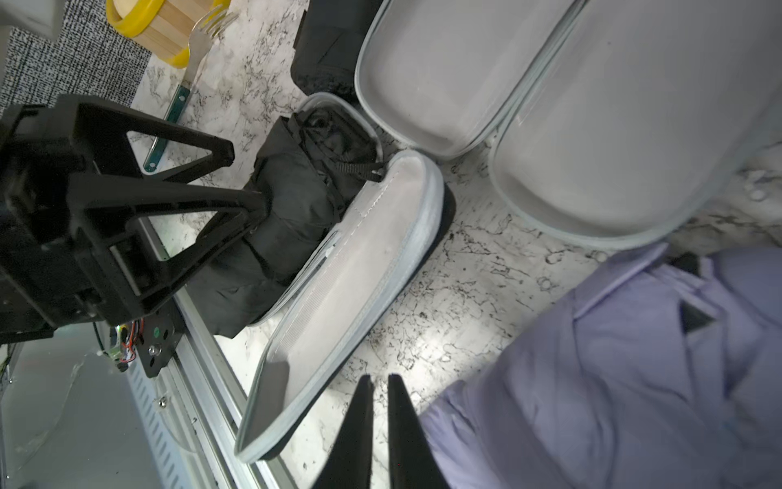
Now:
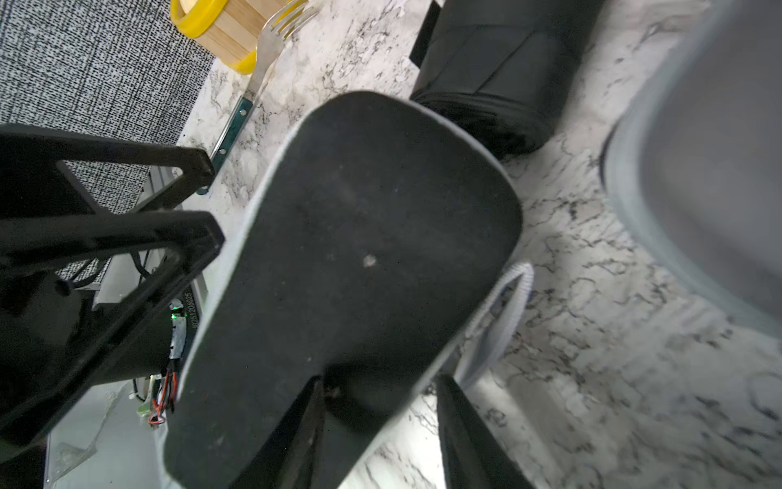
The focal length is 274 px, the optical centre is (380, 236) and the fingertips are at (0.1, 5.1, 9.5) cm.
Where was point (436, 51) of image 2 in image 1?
[302, 41]
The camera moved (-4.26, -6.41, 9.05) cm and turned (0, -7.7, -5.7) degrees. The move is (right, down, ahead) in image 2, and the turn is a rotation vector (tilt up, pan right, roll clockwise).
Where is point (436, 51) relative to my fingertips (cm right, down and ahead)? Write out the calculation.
In image 1: (302, 41)
Lens distortion: small
Without the rotation = (302, 41) rotated by (0, 7.7, 5.7) degrees = (360, 41)
Parallax in x = 360 - 436 = -76 px
Pixels from centre = 360 - 380 = -20 px
Depth = (focal length * move right - pixels from centre * move ahead) / parallax = (274 * (-4.26) - (-20) * 9.05) / (-76) = (-1167.24 - (-181)) / (-76) = -986.24 / (-76) = 13.0 cm
Right of the camera ~ 2.7 cm
Down from the camera ~ -8.2 cm
From the fingertips = (right, down, depth) - fingertips = (2.7, -8.2, 13.0) - (0.1, 5.1, 9.5) = (2.6, -13.3, 3.5) cm
Between the fingers? no
